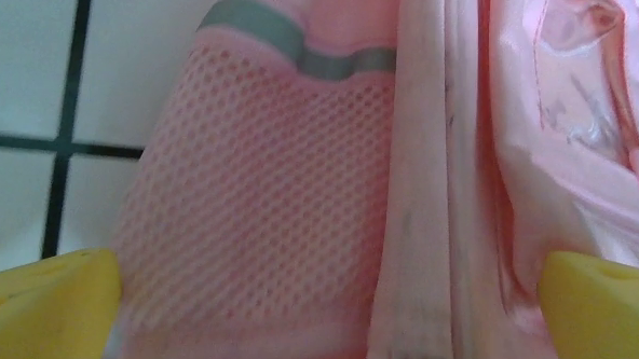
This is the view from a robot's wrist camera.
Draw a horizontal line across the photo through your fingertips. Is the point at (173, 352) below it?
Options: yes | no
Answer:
yes
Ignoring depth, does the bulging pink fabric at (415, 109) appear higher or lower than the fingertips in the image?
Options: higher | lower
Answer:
higher
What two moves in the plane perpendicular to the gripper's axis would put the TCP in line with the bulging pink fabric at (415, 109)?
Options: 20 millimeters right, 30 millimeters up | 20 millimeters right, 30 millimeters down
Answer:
20 millimeters right, 30 millimeters up
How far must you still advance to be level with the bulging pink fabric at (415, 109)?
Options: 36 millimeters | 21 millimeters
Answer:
21 millimeters
